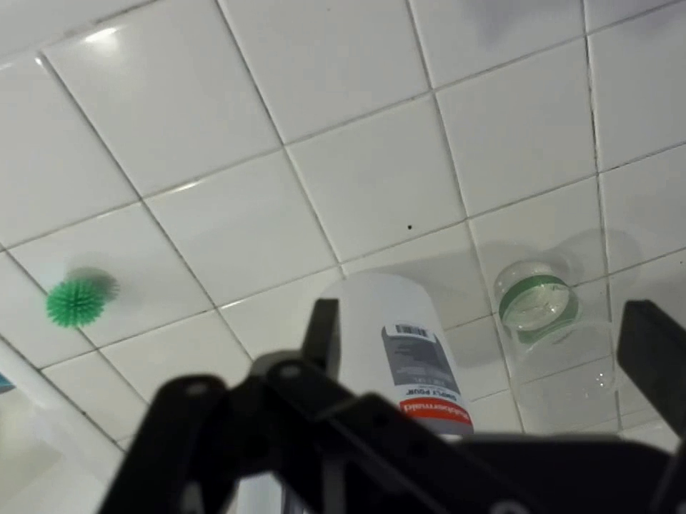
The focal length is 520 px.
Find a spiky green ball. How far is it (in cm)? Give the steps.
Pixel: (76, 298)
Edge pixels: (76, 279), (76, 326)
Span in the image = 326 - 279 = 47 px
Physical span ≈ 3.6 cm
Depth = focal length * physical span / span in the image = 520 * 3.6 / 47 = 39.8 cm
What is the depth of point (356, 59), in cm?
34.7
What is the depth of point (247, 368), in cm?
49.2
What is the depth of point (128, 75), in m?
0.33
